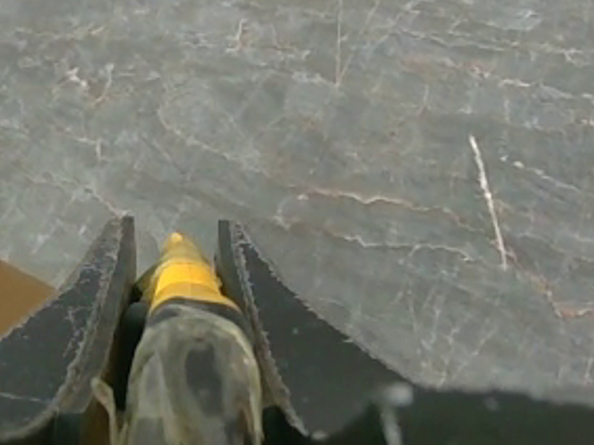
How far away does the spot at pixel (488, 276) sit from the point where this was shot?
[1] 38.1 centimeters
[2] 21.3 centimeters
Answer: 1
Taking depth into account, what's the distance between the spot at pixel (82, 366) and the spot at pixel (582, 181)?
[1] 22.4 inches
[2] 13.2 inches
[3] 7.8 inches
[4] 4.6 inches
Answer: 2
